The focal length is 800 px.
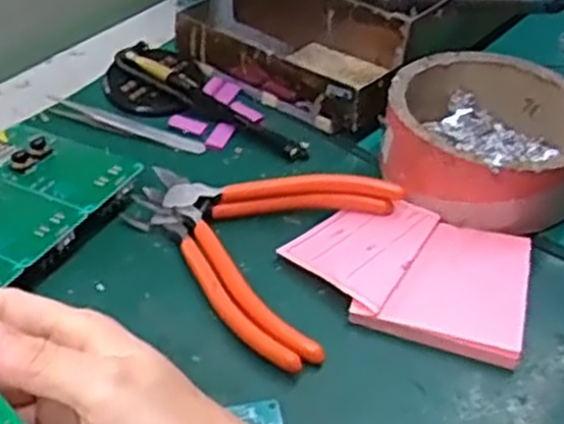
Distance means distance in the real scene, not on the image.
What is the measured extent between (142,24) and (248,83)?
12.5 cm

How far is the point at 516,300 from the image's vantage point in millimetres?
421

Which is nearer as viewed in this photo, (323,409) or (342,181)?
(323,409)

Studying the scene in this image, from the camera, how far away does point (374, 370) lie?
0.398 meters

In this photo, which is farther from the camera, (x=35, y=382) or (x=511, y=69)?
(x=511, y=69)

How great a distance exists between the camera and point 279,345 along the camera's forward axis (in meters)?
0.392

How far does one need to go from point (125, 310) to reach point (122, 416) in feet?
0.561

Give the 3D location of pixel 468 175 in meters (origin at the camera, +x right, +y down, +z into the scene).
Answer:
(0.101, -0.020, 0.439)

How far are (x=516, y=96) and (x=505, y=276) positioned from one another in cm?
15.3

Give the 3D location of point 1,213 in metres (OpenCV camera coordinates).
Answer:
(-0.155, 0.001, 0.441)

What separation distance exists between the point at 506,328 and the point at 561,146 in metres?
0.159

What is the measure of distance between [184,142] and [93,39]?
0.150m

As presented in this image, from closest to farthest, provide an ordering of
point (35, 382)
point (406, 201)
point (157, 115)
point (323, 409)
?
1. point (35, 382)
2. point (323, 409)
3. point (406, 201)
4. point (157, 115)

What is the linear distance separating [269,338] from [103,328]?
5.09 inches

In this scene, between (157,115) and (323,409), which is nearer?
(323,409)

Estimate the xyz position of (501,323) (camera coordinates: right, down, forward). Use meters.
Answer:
(0.111, 0.056, 0.410)

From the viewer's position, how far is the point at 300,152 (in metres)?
0.513

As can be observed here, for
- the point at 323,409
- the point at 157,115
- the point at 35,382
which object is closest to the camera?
the point at 35,382

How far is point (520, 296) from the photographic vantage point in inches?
16.62

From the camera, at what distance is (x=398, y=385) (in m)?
0.394

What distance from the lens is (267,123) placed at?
53.5 centimetres

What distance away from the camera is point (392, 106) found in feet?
1.555

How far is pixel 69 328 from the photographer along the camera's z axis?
0.278m
